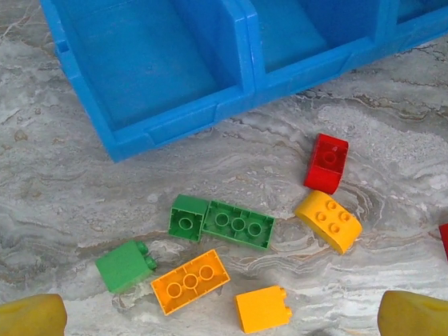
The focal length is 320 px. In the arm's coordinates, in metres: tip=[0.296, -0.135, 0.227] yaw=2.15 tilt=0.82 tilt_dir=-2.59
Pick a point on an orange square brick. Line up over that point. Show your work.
Orange square brick: at (262, 309)
Going straight down, the gripper lands at: (214, 313)
Gap right in the image ~ 0.040 m
Gap up in the image ~ 0.003 m
Image right, in the arm's axes = (cos(yaw), sin(yaw)) = (cos(2.15), sin(2.15)) = (-0.547, 0.837)
Image up, in the arm's axes = (-sin(yaw), cos(yaw)) = (-0.837, -0.547)
Move = gap right * image right + gap up * image up = 0.040 * (-0.547, 0.837) + 0.003 * (-0.837, -0.547) = (-0.024, 0.032) m
New position = tip + move = (0.296, -0.135) + (-0.024, 0.032) = (0.272, -0.103) m
Length of the move = sqrt((-0.024)**2 + 0.032**2) = 0.040 m
Lined up before the move (within 0.02 m)? 0.040 >= 0.02, so no
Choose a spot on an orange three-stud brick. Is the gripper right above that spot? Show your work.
Orange three-stud brick: at (190, 281)
Going straight down, the gripper lands at: (214, 313)
Gap right in the image ~ -0.022 m
Gap up in the image ~ 0.027 m
Image right, in the arm's axes = (cos(yaw), sin(yaw)) = (cos(2.15), sin(2.15)) = (-0.547, 0.837)
Image up, in the arm's axes = (-sin(yaw), cos(yaw)) = (-0.837, -0.547)
Move = gap right * image right + gap up * image up = -0.022 * (-0.547, 0.837) + 0.027 * (-0.837, -0.547) = (-0.011, -0.033) m
New position = tip + move = (0.296, -0.135) + (-0.011, -0.033) = (0.285, -0.168) m
Length of the move = sqrt((-0.011)**2 + (-0.033)**2) = 0.035 m
Lined up (within 0.02 m)? 0.035 >= 0.02, so no
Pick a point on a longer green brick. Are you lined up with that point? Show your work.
Longer green brick: at (238, 225)
Going straight down, the gripper lands at: (214, 313)
Gap right in the image ~ 0.022 m
Gap up in the image ~ 0.080 m
Image right, in the arm's axes = (cos(yaw), sin(yaw)) = (cos(2.15), sin(2.15)) = (-0.547, 0.837)
Image up, in the arm's axes = (-sin(yaw), cos(yaw)) = (-0.837, -0.547)
Move = gap right * image right + gap up * image up = 0.022 * (-0.547, 0.837) + 0.080 * (-0.837, -0.547) = (-0.079, -0.025) m
New position = tip + move = (0.296, -0.135) + (-0.079, -0.025) = (0.217, -0.160) m
Length of the move = sqrt((-0.079)**2 + (-0.025)**2) = 0.083 m
Lined up (within 0.02 m)? 0.083 >= 0.02, so no
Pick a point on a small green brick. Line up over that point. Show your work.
Small green brick: at (189, 216)
Going straight down, the gripper lands at: (214, 313)
Gap right in the image ~ -0.024 m
Gap up in the image ~ 0.085 m
Image right, in the arm's axes = (cos(yaw), sin(yaw)) = (cos(2.15), sin(2.15)) = (-0.547, 0.837)
Image up, in the arm's axes = (-sin(yaw), cos(yaw)) = (-0.837, -0.547)
Move = gap right * image right + gap up * image up = -0.024 * (-0.547, 0.837) + 0.085 * (-0.837, -0.547) = (-0.058, -0.067) m
New position = tip + move = (0.296, -0.135) + (-0.058, -0.067) = (0.238, -0.202) m
Length of the move = sqrt((-0.058)**2 + (-0.067)**2) = 0.089 m
Lined up before the move (within 0.02 m)? 0.089 >= 0.02, so no
